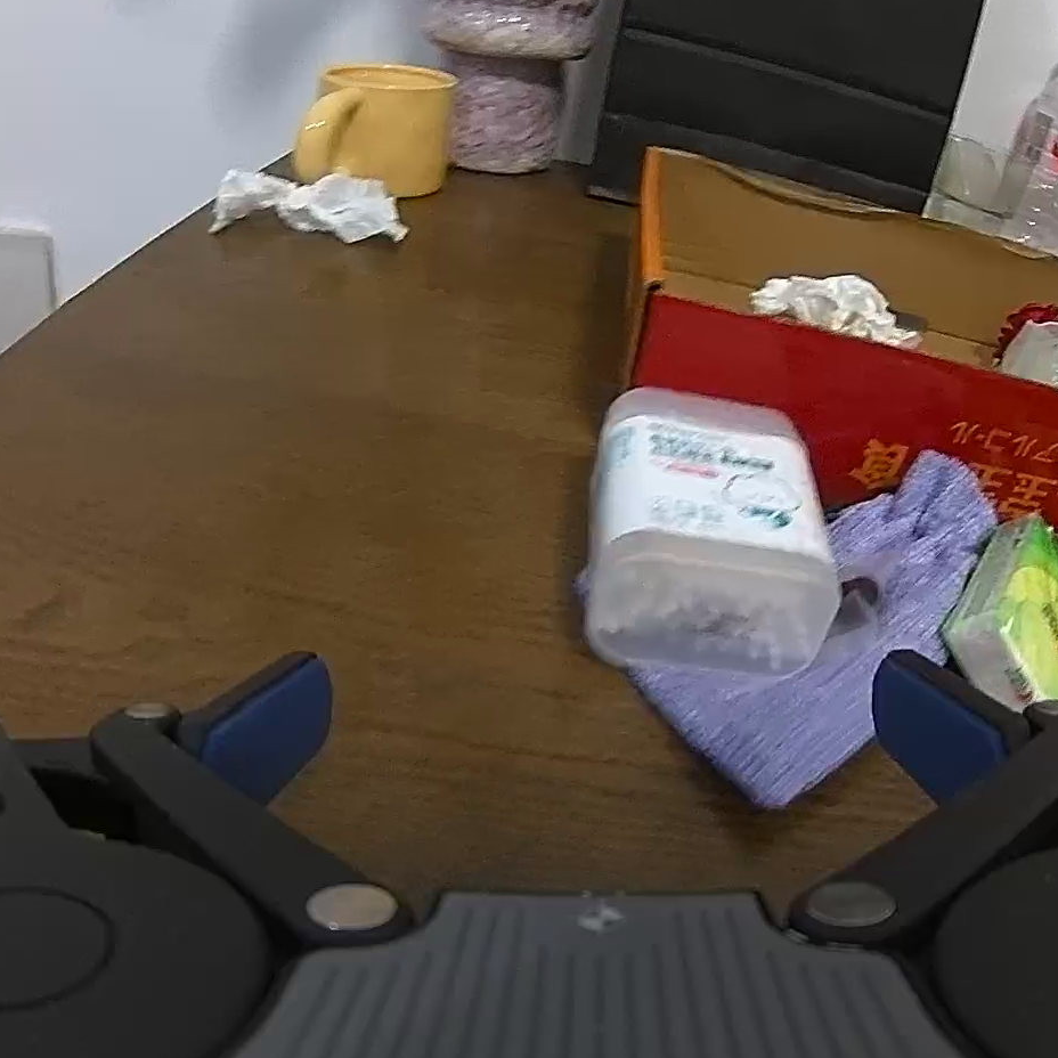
(1) Is the 10 cm finger gap too small to fit the translucent tub located at 705,535?
Solution: no
(2) Up or down in the image: which way must the translucent tub located at 705,535 move to reach the crumpled white tissue?
Solution: up
(3) I need the translucent tub located at 705,535 at the red cardboard box located at 950,415. Do I move it left or right in the picture?
Solution: right
(4) What is the depth of the translucent tub located at 705,535 relative to the crumpled white tissue, as seen from the camera: closer or farther?
Solution: closer
(5) To be at the crumpled white tissue, must the red cardboard box located at 950,415 go farther from the camera or closer to it?
Solution: farther
(6) Determine whether the crumpled white tissue must move left or right to become horizontally centred in the image.
Solution: left
